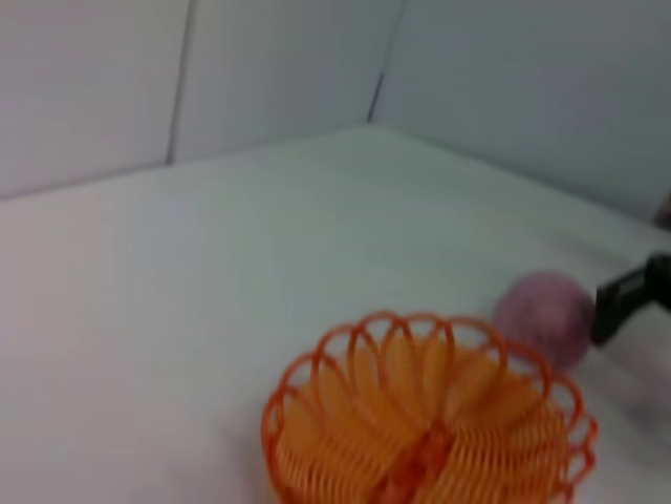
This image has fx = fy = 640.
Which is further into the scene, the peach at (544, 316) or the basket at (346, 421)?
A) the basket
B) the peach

B

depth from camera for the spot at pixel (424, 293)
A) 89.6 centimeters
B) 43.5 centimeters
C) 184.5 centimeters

B

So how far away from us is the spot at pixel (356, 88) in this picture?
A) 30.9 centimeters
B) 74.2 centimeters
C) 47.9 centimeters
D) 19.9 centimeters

B

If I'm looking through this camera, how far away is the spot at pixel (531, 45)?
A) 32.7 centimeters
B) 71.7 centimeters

B

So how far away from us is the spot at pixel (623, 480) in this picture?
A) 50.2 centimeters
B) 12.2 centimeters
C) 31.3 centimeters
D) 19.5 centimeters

C

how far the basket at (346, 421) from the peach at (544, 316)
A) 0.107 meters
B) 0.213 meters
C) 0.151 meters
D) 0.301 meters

C

